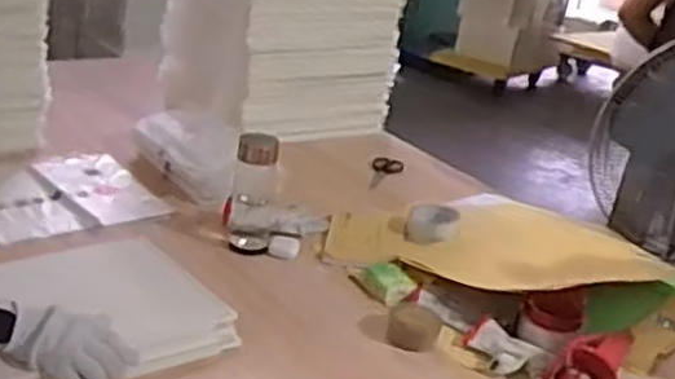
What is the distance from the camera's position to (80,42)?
275.1cm

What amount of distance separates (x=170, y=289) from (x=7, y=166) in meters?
0.550

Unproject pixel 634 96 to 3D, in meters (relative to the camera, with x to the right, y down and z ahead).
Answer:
(0.841, -0.261, 2.483)

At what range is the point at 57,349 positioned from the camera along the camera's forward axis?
93.7 centimetres

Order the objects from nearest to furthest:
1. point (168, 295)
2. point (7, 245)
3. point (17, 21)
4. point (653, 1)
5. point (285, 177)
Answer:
1. point (168, 295)
2. point (7, 245)
3. point (17, 21)
4. point (285, 177)
5. point (653, 1)

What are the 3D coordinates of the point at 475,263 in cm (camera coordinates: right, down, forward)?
(22.2, 12.1, 137.3)

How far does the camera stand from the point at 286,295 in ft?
4.104

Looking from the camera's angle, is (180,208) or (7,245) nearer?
(7,245)

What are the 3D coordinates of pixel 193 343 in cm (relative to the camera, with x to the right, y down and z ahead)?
(-18.7, 19.9, 105.7)

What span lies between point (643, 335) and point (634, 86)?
1.377 metres

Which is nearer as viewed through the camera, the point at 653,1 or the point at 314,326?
the point at 314,326

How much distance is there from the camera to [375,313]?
122.2 cm

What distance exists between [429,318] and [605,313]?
0.972ft

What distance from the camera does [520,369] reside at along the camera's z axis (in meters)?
1.123

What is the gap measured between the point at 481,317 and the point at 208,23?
820mm

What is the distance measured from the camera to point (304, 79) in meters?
1.773

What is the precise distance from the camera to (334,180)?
5.402 ft

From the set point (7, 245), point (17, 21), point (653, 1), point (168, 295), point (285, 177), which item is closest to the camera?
point (168, 295)

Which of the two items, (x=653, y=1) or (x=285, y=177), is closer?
(x=285, y=177)

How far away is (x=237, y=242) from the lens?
4.412 feet

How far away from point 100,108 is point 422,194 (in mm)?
711

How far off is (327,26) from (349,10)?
0.195 feet

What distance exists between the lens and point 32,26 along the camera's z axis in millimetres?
1433
